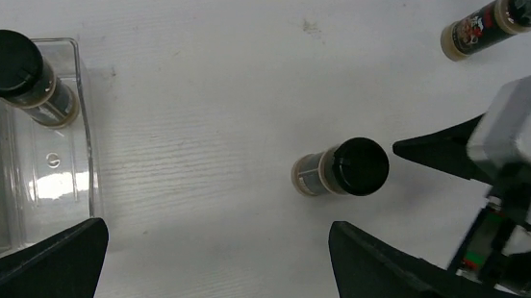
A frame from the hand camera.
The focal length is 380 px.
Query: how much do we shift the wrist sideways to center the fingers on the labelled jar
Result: 9 inches right
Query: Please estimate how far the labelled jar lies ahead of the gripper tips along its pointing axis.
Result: roughly 9 inches
